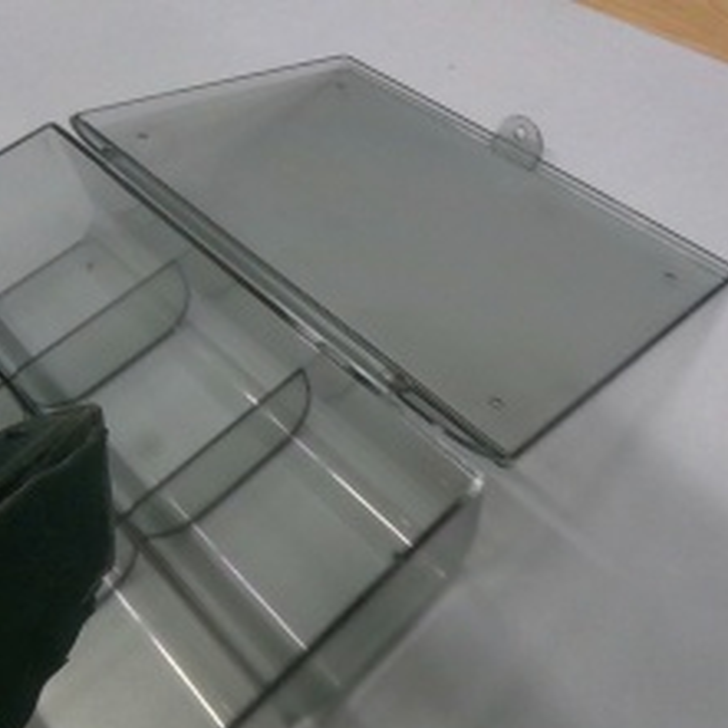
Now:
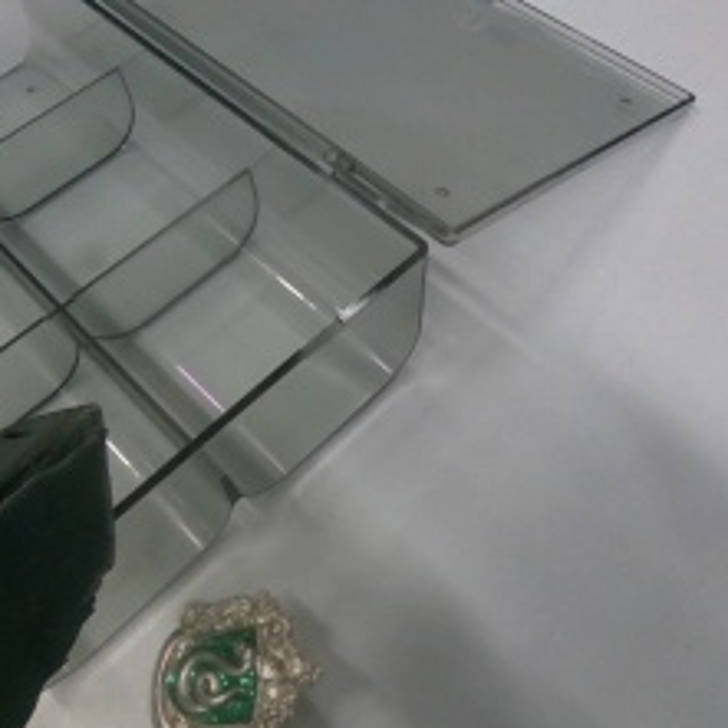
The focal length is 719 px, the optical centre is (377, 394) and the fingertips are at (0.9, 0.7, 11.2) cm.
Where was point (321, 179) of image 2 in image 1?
[375, 397]
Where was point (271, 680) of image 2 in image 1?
out of view
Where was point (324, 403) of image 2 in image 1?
[386, 618]
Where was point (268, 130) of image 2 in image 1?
[323, 344]
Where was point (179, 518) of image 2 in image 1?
out of view
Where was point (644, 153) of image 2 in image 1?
[692, 333]
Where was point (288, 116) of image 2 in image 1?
[343, 331]
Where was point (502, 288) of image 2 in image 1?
[555, 477]
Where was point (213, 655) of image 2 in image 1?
out of view
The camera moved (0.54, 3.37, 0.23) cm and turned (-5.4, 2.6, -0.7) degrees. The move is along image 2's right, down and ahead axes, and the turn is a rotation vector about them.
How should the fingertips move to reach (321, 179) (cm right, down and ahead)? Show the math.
In image 1: (375, 397)
Lens distortion: small
Without the rotation = (375, 397) rotated by (5.4, -2.6, 0.7) degrees = (343, 329)
Shift in y = 329 − 179 = 150 px
Pixels from centre = 329 − 394 = -65 px
Depth = (focal length × move down − pixels from centre × move ahead) ÷ shift = (719 × 3.37 − (-65) × 0.23) ÷ 150 = (2423.03 − (-14.95)) ÷ 150 = 2437.98 ÷ 150 = 16.3 cm
Right of the camera = (x − centre x) × depth ÷ focal length = (321 − 377) × 16.3 ÷ 719 = -1.3 cm
Down from the camera = (y − centre y) × depth ÷ focal length = (179 − 394) × 16.3 ÷ 719 = -4.9 cm
Offset = (right, down, depth) − fingertips = (-1.3, -4.9, 16.3) − (0.9, 0.7, 11.2) = (-2.2, -5.6, 5.1) cm
Would the fingertips close on that exact spot? no
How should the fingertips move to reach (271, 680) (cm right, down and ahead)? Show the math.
In image 1: out of view, so can't triangulate
Estimated depth ≈ 14.2 cm
Right of the camera = (x − centre x) × depth ÷ focal length = (271 − 377) × 14.2 ÷ 719 = -2.1 cm
Down from the camera = (y − centre y) × depth ÷ focal length = (680 − 394) × 14.2 ÷ 719 = 5.6 cm
Offset = (right, down, depth) − fingertips = (-2.1, 5.6, 14.2) − (0.9, 0.7, 11.2) = (-3.0, 4.9, 3.0) cm
Would the fingertips close on that exact spot? no
